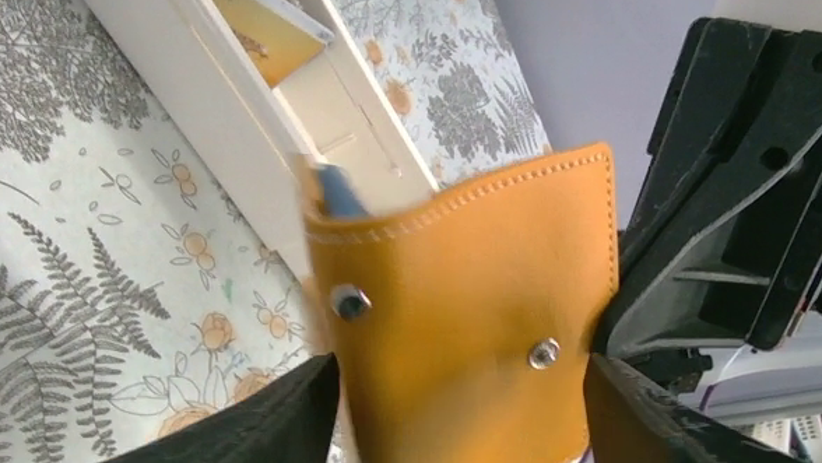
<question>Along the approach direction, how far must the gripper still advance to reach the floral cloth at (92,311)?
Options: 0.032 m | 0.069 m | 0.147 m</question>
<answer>0.069 m</answer>
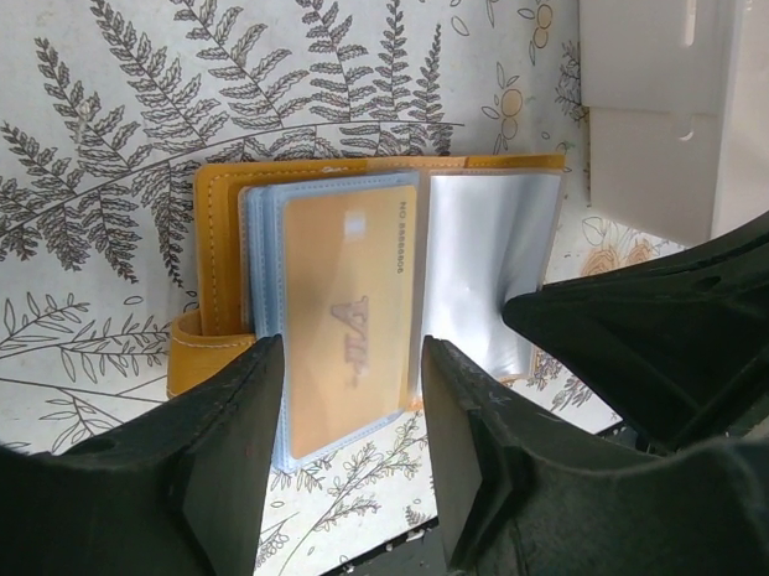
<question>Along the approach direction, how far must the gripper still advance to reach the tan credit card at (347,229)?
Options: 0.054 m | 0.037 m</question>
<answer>0.037 m</answer>
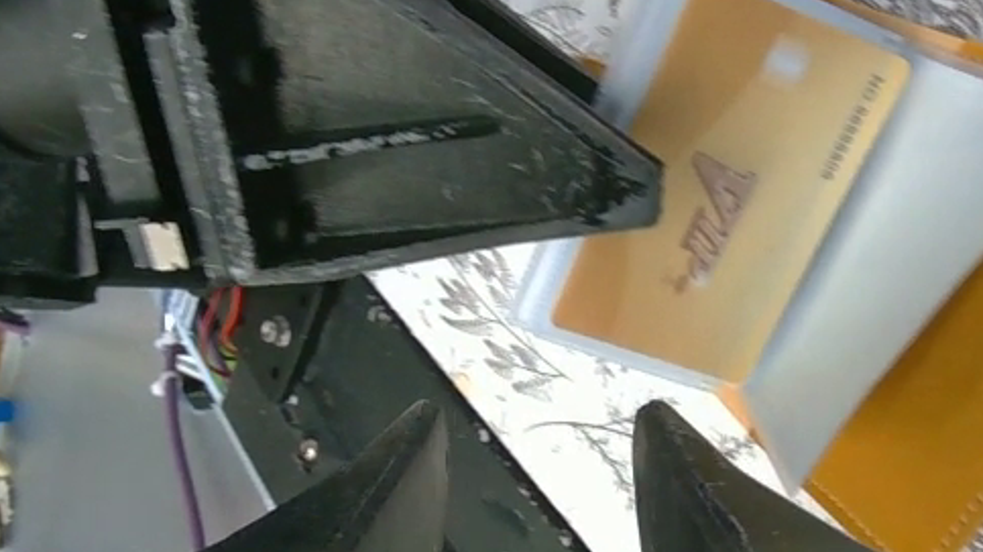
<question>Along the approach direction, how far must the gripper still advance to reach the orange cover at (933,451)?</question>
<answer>0.018 m</answer>
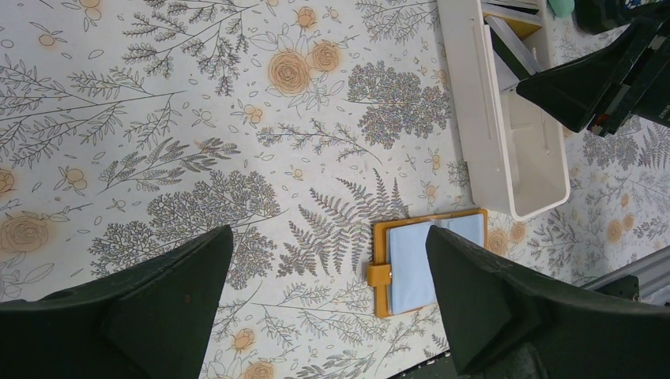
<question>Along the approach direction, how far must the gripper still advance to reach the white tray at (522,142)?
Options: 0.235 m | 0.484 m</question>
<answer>0.235 m</answer>
